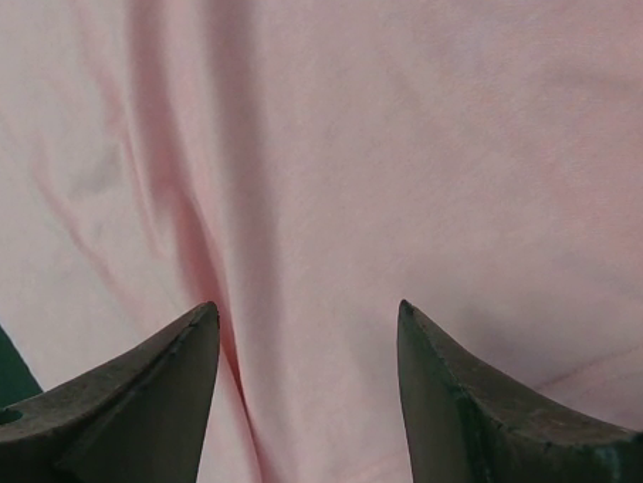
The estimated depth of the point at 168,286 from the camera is 25.3 cm.
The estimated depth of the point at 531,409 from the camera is 7.8 cm.
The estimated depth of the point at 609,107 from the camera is 14.2 cm.
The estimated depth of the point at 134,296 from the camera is 26.8 cm.
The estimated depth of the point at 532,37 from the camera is 14.8 cm.
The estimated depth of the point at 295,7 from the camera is 18.4 cm.
